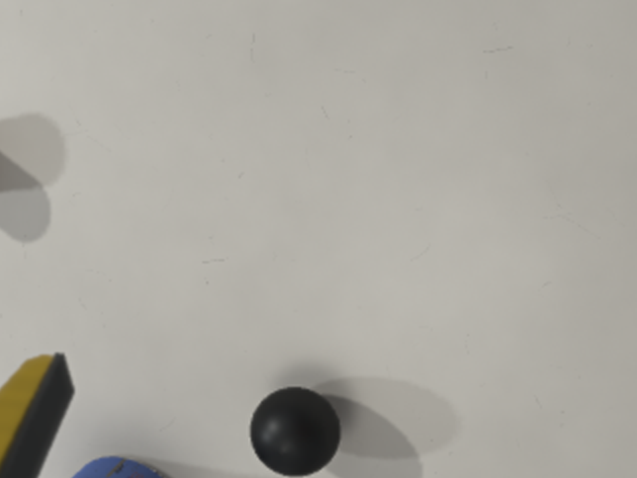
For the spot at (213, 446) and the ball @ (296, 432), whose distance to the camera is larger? The spot at (213, 446).
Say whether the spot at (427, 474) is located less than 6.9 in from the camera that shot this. No.
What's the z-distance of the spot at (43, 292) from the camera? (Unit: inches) 17.7 in.
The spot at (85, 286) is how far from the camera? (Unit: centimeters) 44.0 cm.
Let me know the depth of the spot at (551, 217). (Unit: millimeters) 369 mm.
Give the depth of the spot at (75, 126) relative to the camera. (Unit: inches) 16.6 in.
